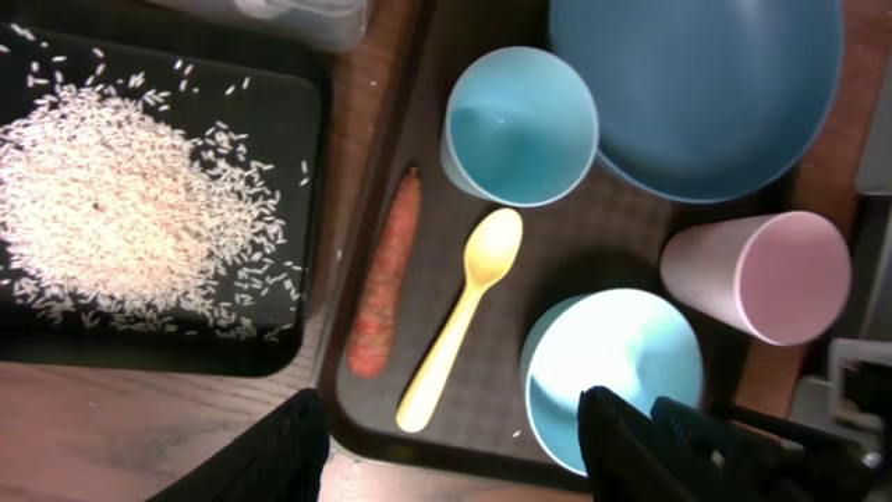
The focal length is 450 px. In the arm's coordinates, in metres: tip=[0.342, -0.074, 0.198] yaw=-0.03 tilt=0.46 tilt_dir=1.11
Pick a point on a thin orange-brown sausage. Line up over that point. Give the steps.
Thin orange-brown sausage: at (372, 332)
Where the gripper would land: (386, 293)
Gap right in the image ≈ -0.008 m
Gap up in the image ≈ -0.023 m
Image right, in the arm's axes = (cos(yaw), sin(yaw)) = (cos(-0.03), sin(-0.03)) = (1.000, -0.030)
Image up, in the arm's axes = (-sin(yaw), cos(yaw)) = (0.030, 1.000)
Move = gap right · image right + gap up · image up = -0.008 · (1.000, -0.030) + (-0.023) · (0.030, 1.000) = (-0.009, -0.023) m
Target = tip + move = (0.342, -0.074) + (-0.009, -0.023) = (0.333, -0.097) m
Length of the move = √((-0.009)² + (-0.023)²) = 0.025 m
Already lined up (within 0.02 m)? 0.025 ≥ 0.02, so no
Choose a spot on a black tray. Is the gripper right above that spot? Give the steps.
Black tray: at (276, 112)
Where the gripper would land: (386, 293)
Gap right in the image ≈ -0.066 m
Gap up in the image ≈ 0.109 m
Image right, in the arm's axes = (cos(yaw), sin(yaw)) = (cos(-0.03), sin(-0.03)) = (1.000, -0.030)
Image up, in the arm's axes = (-sin(yaw), cos(yaw)) = (0.030, 1.000)
Move = gap right · image right + gap up · image up = -0.066 · (1.000, -0.030) + 0.109 · (0.030, 1.000) = (-0.063, 0.111) m
Target = tip + move = (0.342, -0.074) + (-0.063, 0.111) = (0.279, 0.037) m
Length of the move = √((-0.063)² + 0.111²) = 0.128 m
Lined up (within 0.02 m)? 0.128 ≥ 0.02, so no
